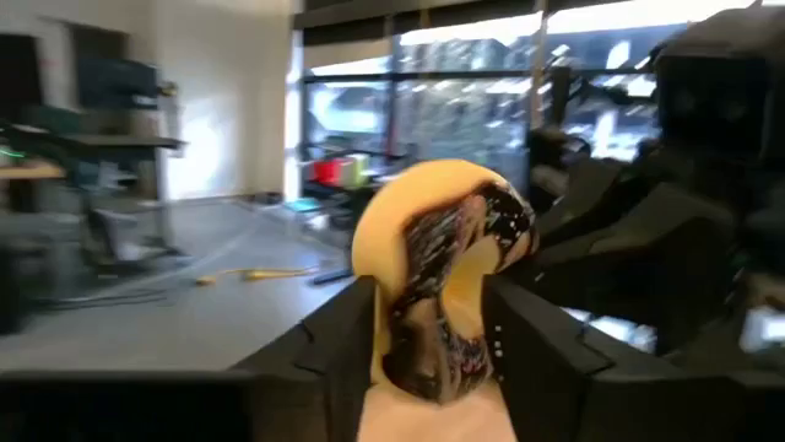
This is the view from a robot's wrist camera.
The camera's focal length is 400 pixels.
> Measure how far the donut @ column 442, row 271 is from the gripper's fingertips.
7 mm
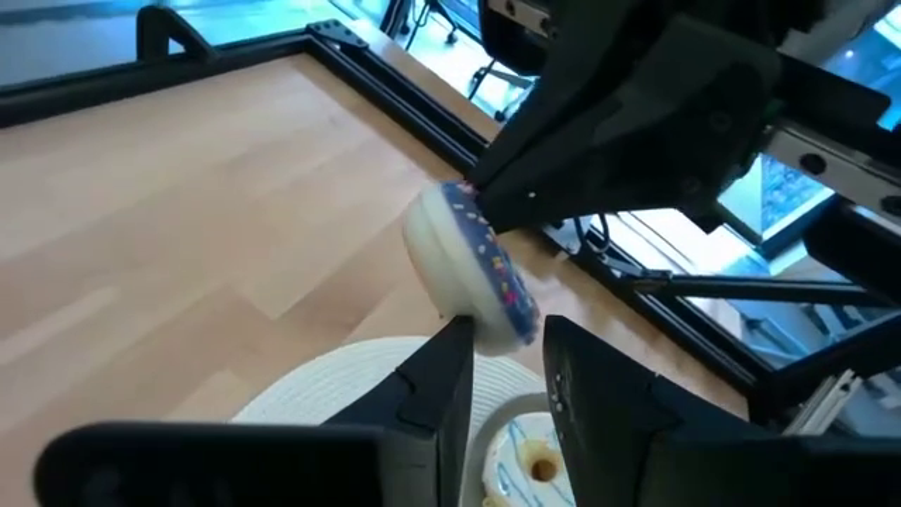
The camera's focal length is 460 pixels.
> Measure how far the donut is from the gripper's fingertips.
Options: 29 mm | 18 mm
18 mm
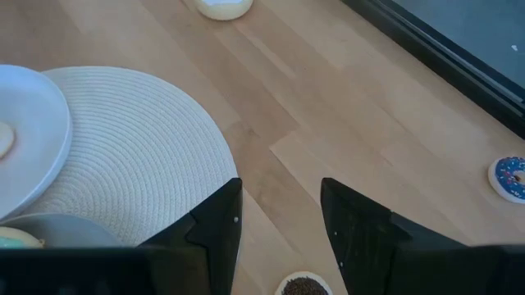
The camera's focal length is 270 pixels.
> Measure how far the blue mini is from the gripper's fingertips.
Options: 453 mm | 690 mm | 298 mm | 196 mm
298 mm
